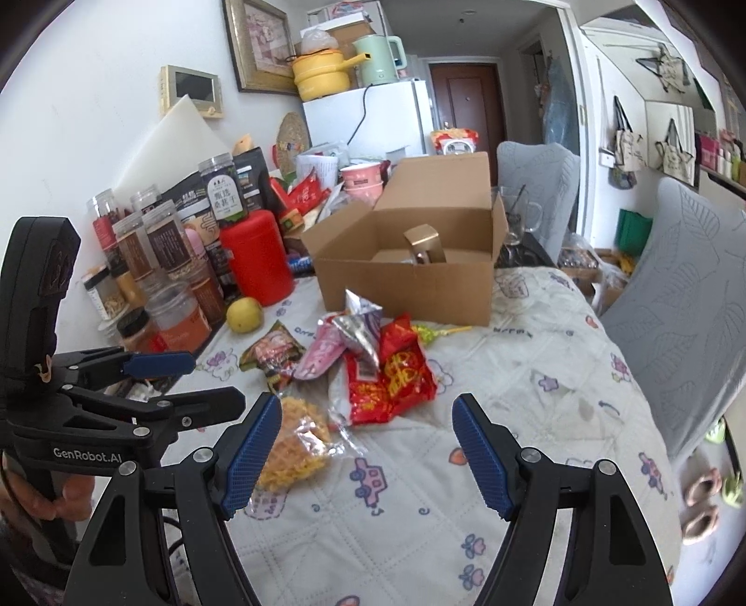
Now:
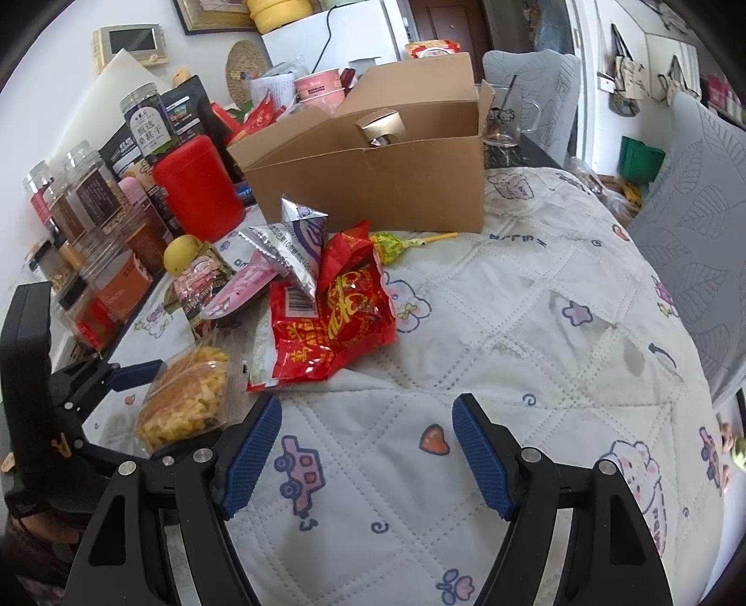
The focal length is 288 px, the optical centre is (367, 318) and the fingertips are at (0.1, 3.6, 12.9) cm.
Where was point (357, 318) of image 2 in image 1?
[411, 384]
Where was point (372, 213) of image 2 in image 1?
[411, 307]
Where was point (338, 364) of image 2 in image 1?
[395, 412]
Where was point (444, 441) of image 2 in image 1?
[463, 457]
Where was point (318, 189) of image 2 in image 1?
[373, 286]
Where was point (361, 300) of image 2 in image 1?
[413, 373]
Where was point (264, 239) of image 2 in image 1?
[346, 326]
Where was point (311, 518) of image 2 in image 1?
[379, 508]
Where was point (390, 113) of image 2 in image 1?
[431, 231]
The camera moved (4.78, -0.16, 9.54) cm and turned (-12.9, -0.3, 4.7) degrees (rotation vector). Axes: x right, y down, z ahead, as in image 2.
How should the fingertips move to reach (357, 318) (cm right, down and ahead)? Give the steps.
Match in image 1: (411, 384)
Lens distortion: small
Corrected for the turn = (411, 384) rotated by (12.9, 0.3, -4.7) degrees = (414, 314)
Disparity in x = 414 − 357 = 57 px
Pixels from centre = 414 − 367 = 47 px
Depth = (focal length × move right − pixels from centre × move ahead) ÷ disparity = (288 × 4.78 − 47 × 9.54) ÷ 57 = (1376.64 − 448.38) ÷ 57 = 928.26 ÷ 57 = 16.3 cm
Right of the camera = (x − centre x) × depth ÷ focal length = (357 − 367) × 16.3 ÷ 288 = -0.6 cm
Down from the camera = (y − centre y) × depth ÷ focal length = (318 − 318) × 16.3 ÷ 288 = 0.0 cm
From the fingertips = (right, down, depth) − fingertips = (-0.6, 0.0, 16.3) − (0.1, 3.6, 12.9) = (-0.7, -3.6, 3.4) cm
Between the fingers? no
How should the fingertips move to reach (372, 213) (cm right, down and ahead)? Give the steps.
Match in image 1: (411, 307)
Lens distortion: small
Corrected for the turn = (411, 307) rotated by (12.9, 0.3, -4.7) degrees = (410, 237)
Disparity in x = 410 − 372 = 38 px
Pixels from centre = 410 − 367 = 43 px
Depth = (focal length × move right − pixels from centre × move ahead) ÷ disparity = (288 × 4.78 − 43 × 9.54) ÷ 38 = (1376.64 − 410.22) ÷ 38 = 966.42 ÷ 38 = 25.4 cm
Right of the camera ≈ 0.5 cm
Down from the camera ≈ -9.7 cm
From the fingertips = (right, down, depth) − fingertips = (0.5, -9.7, 25.4) − (0.1, 3.6, 12.9) = (0.4, -13.3, 12.5) cm
Between the fingers? no
